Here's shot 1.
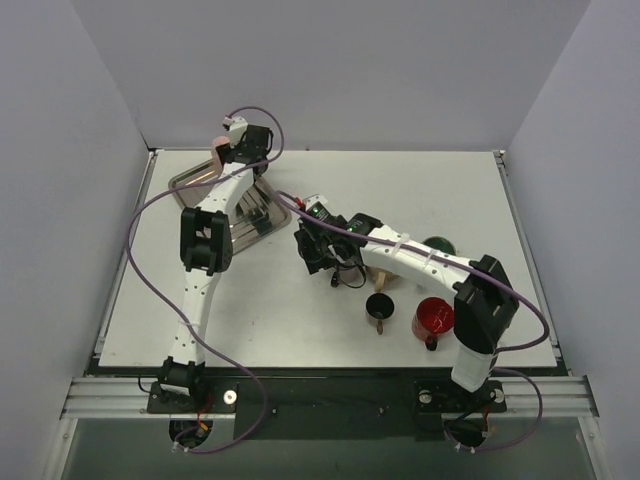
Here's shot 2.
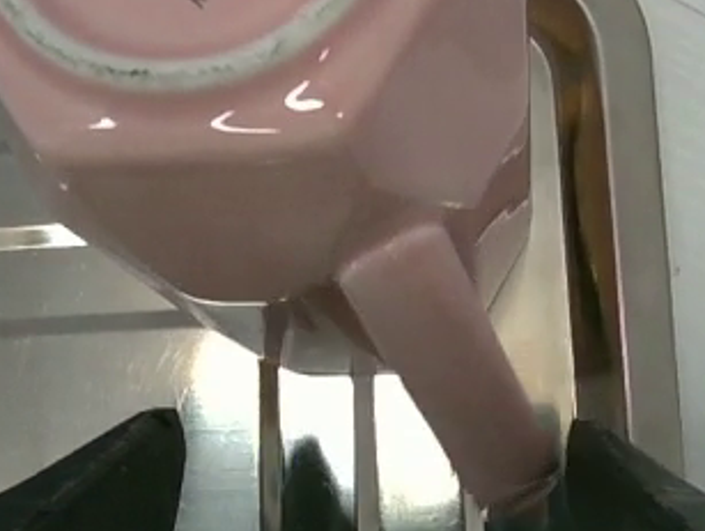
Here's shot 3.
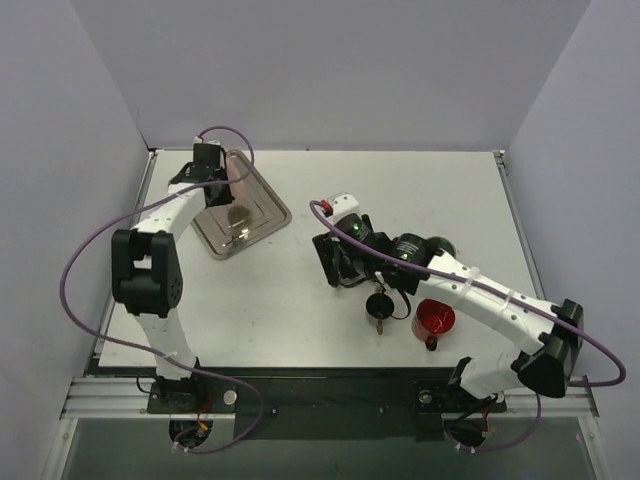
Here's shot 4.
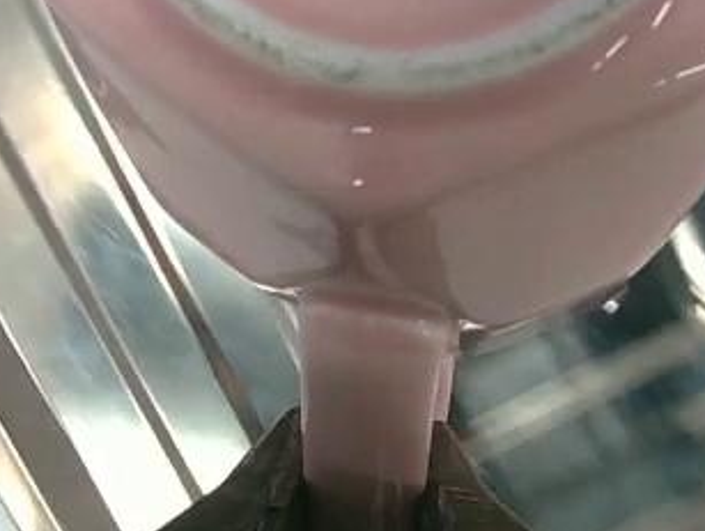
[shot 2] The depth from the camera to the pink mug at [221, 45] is 9.6 cm.
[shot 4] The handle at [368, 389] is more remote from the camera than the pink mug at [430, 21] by 2.2 cm.
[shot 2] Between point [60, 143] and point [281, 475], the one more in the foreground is point [60, 143].
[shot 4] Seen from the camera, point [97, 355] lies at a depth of 24.4 cm.
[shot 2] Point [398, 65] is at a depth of 9.7 cm.
